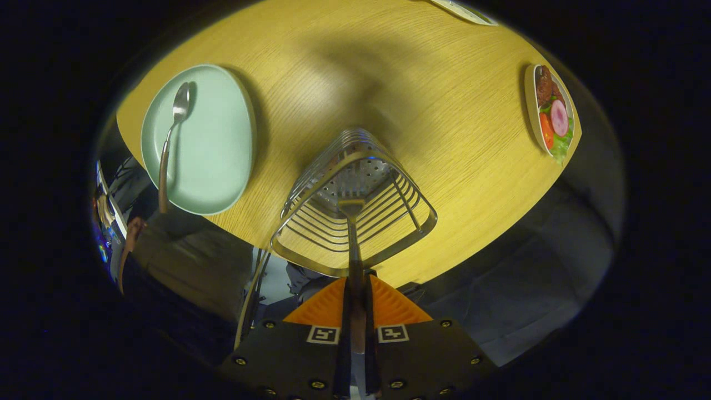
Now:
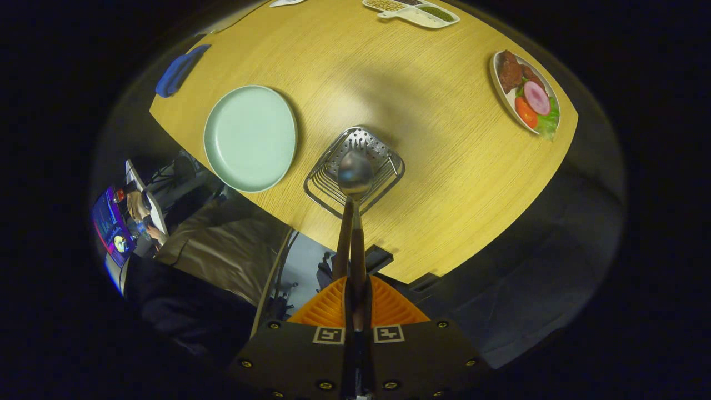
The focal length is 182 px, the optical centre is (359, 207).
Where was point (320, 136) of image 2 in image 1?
[293, 135]
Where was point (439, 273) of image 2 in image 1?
[420, 281]
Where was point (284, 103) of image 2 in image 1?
[237, 87]
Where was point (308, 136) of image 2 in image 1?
[274, 135]
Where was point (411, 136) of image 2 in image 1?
[420, 146]
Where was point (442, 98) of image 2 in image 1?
[468, 101]
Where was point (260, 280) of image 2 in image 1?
[233, 299]
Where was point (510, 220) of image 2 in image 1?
[499, 234]
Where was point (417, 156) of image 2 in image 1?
[423, 171]
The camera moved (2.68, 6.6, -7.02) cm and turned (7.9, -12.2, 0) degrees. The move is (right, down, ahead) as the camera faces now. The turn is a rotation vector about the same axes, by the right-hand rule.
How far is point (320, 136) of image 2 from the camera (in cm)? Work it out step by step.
Match in image 1: (293, 135)
Lens distortion: too large to triangulate
Depth: about 25.1 cm
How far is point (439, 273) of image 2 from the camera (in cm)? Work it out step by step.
Match in image 1: (420, 281)
Lens distortion: too large to triangulate
Depth: about 37.8 cm
